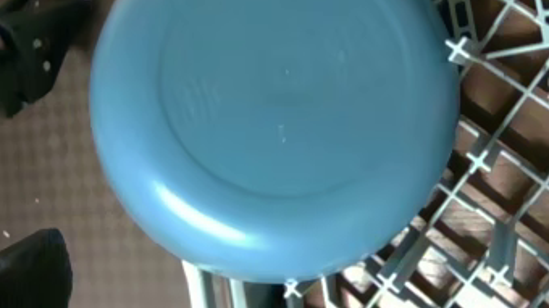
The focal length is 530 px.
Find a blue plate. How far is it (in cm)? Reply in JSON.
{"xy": [275, 91], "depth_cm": 24.8}
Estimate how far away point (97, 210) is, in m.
0.427
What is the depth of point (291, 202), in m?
0.239
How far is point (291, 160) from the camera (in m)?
0.243
